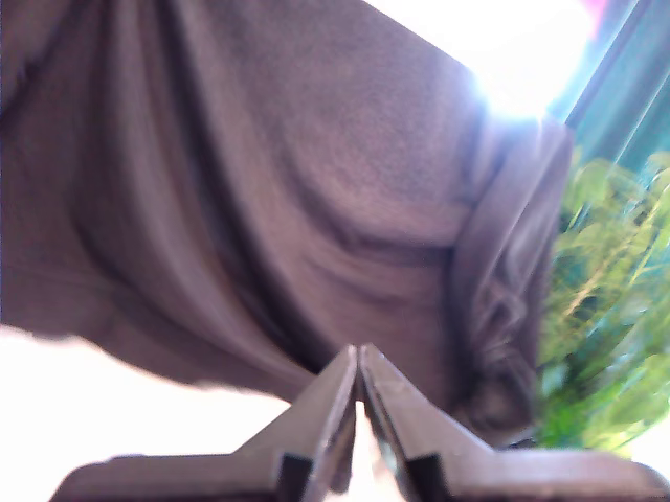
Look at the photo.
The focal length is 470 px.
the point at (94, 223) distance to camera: 45 cm.
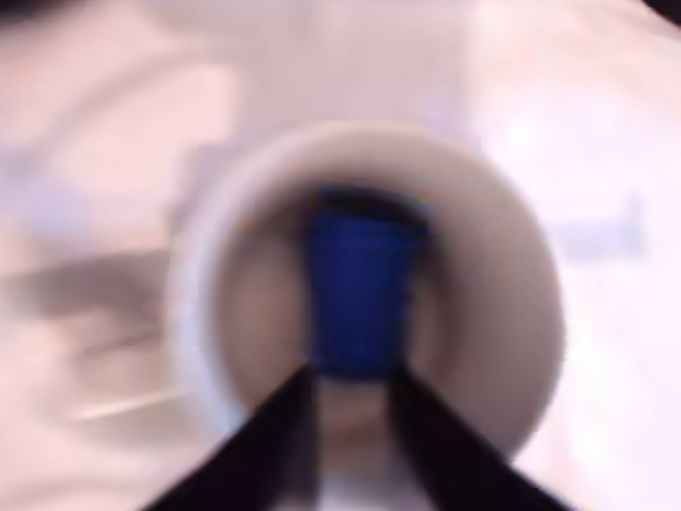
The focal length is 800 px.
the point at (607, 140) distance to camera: 25 cm.
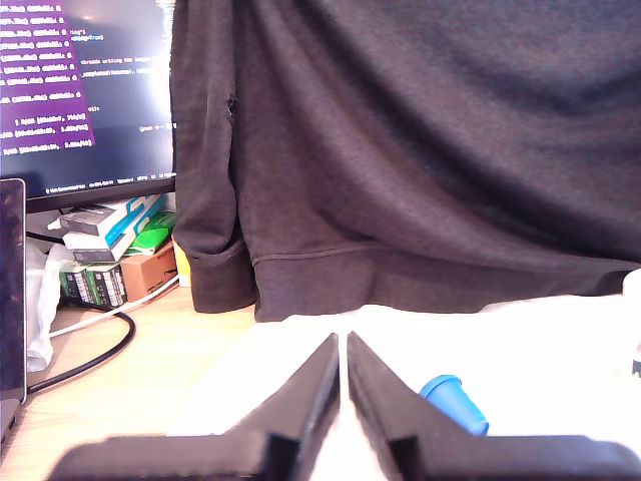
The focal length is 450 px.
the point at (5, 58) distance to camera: 47 cm.
